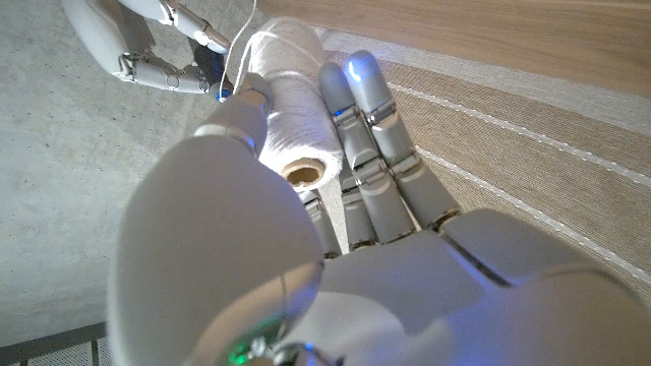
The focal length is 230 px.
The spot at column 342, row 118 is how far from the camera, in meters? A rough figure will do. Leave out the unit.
0.12
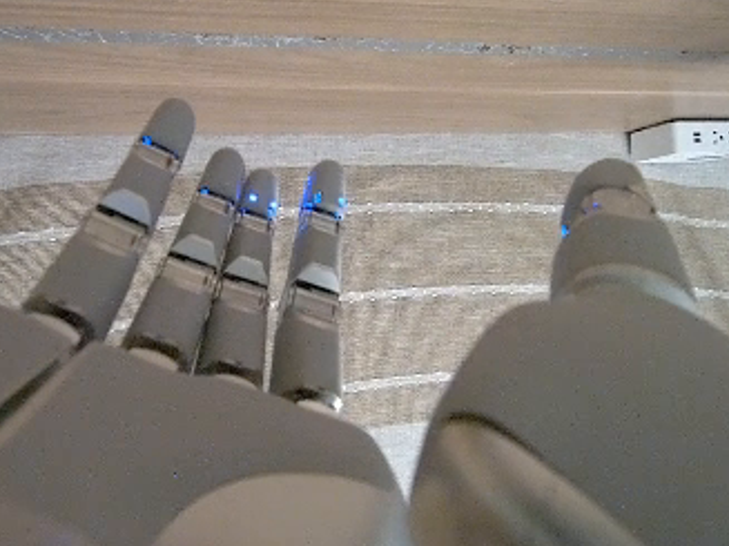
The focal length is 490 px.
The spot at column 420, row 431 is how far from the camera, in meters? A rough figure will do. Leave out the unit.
0.69
